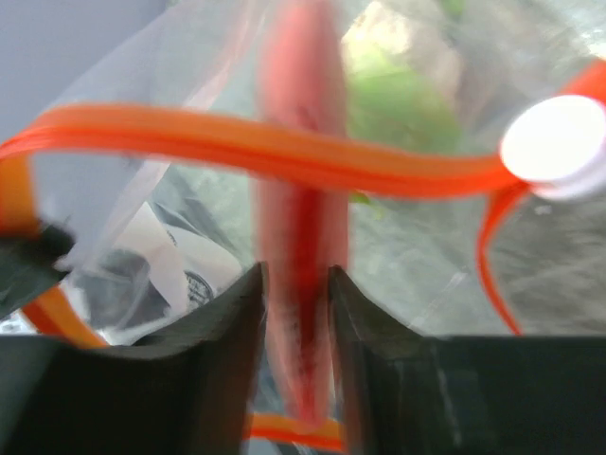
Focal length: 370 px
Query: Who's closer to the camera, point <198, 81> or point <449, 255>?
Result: point <449, 255>
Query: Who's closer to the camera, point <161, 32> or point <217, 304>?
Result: point <217, 304>
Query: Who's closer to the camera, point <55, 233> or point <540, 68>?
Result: point <55, 233>
